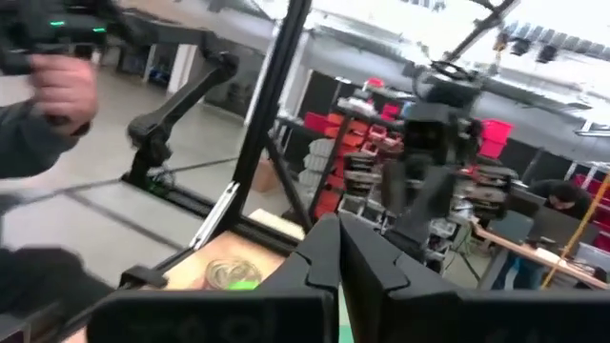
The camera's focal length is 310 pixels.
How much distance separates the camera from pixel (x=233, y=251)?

0.60 m

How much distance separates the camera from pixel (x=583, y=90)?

3.66 m

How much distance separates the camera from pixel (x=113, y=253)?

1.70 m

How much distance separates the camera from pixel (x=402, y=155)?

0.35 m

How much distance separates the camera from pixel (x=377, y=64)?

4.29 m

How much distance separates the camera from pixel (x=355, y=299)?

0.08 m

